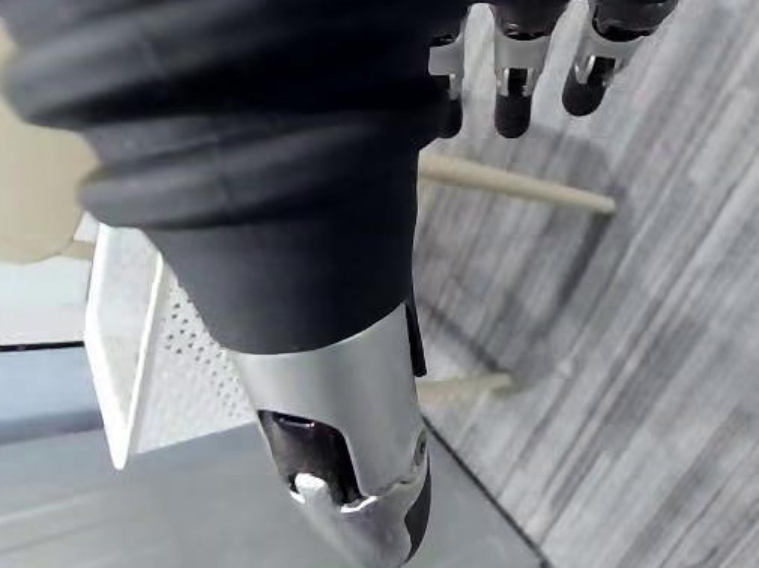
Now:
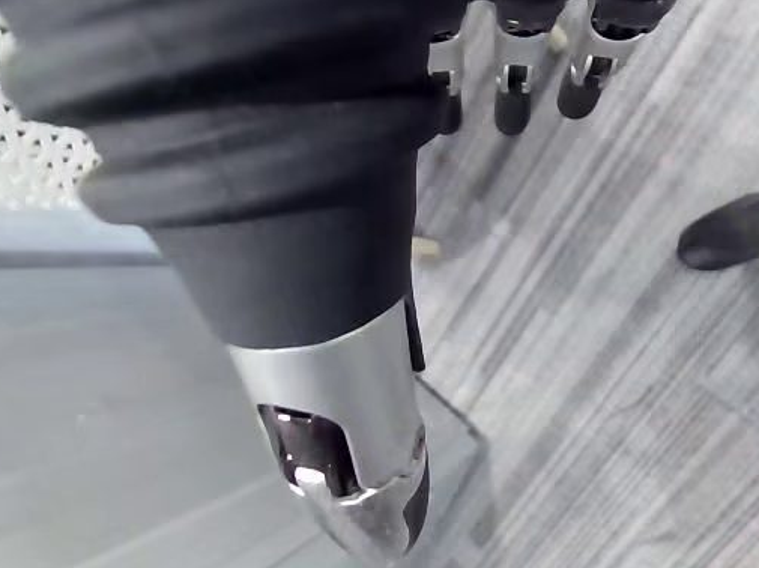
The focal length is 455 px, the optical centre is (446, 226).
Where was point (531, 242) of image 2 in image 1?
[593, 384]
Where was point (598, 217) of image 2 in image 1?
[654, 370]
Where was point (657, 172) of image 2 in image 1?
[707, 333]
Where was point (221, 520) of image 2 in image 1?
out of view
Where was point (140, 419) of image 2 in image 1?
[267, 548]
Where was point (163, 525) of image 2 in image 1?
out of view
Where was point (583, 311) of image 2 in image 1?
[645, 461]
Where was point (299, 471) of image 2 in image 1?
on the gripper
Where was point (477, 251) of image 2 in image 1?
[544, 387]
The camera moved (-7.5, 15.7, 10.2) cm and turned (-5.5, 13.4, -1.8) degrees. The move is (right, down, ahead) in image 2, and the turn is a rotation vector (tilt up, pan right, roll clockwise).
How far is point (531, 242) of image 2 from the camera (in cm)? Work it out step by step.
In image 1: (593, 384)
Lens distortion: small
With the camera's turn undone = (593, 384) rotated by (5.5, -13.4, 1.8) degrees = (475, 333)
Disparity in y = 333 − 242 = 91 px
Pixels from centre = 333 − 226 = 107 px
Depth = (focal length × move down − pixels from centre × move ahead) ÷ disparity = (455 × 15.7 − 107 × 10.2) ÷ 91 = (7143.5 − 1091.4) ÷ 91 = 6052.1 ÷ 91 = 66.5 cm
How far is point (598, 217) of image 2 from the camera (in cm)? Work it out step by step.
In image 1: (654, 370)
Lens distortion: small
With the camera's turn undone = (654, 370) rotated by (5.5, -13.4, 1.8) degrees = (529, 319)
Disparity in y = 319 − 217 = 102 px
Pixels from centre = 319 − 226 = 93 px
Depth = (focal length × move down − pixels from centre × move ahead) ÷ disparity = (455 × 15.7 − 93 × 10.2) ÷ 102 = (7143.5 − 948.6) ÷ 102 = 6194.9 ÷ 102 = 60.7 cm
